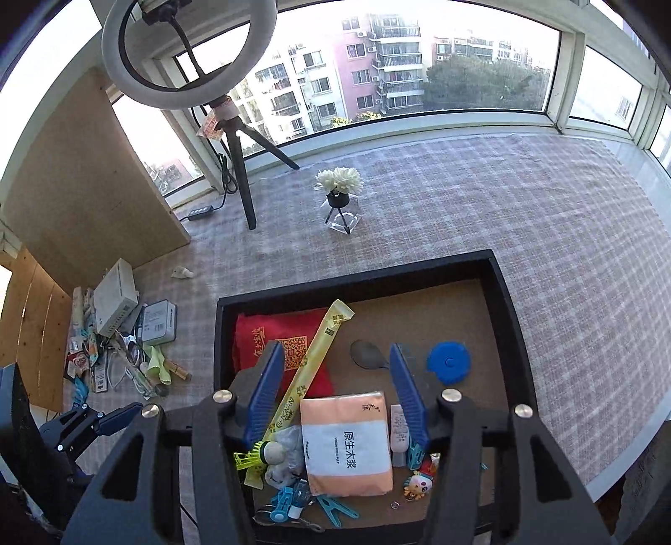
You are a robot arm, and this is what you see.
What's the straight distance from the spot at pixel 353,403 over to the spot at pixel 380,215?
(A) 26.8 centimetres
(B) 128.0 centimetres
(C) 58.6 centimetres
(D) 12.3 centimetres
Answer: A
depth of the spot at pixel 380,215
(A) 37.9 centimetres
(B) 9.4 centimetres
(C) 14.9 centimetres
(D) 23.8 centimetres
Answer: A
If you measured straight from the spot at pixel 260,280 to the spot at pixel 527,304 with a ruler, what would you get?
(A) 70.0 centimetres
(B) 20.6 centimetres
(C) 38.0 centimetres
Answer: C
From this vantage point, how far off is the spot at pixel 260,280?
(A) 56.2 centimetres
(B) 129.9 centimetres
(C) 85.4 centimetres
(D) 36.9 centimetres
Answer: D
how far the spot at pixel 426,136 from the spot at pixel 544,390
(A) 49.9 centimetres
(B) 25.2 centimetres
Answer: A
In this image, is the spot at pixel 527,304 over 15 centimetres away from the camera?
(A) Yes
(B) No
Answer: A
